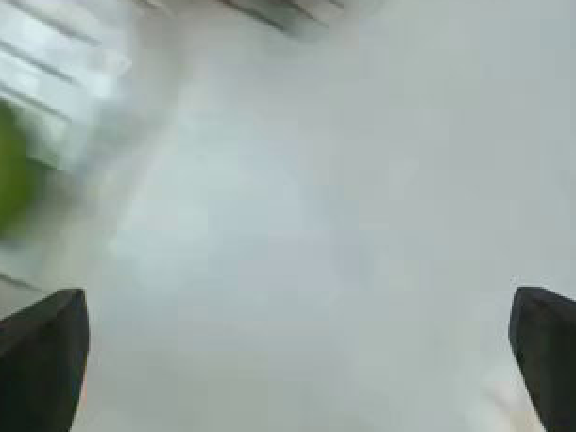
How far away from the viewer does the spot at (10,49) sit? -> approximately 10.4 in
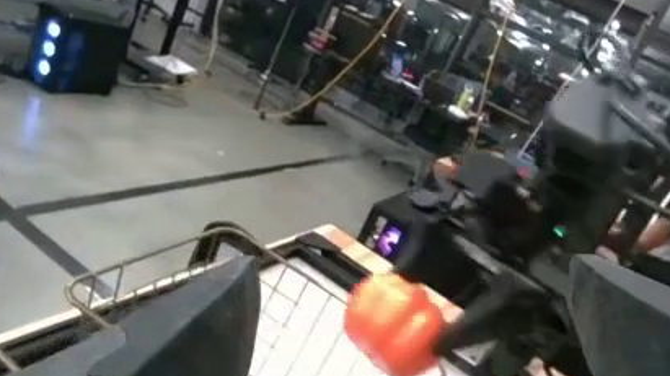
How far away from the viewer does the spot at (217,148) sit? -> approximately 149.1 in
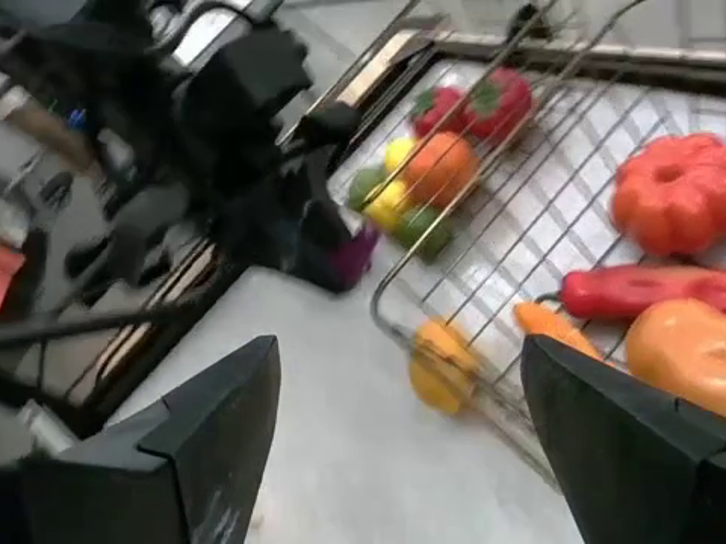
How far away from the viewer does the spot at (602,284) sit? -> approximately 13.0 in
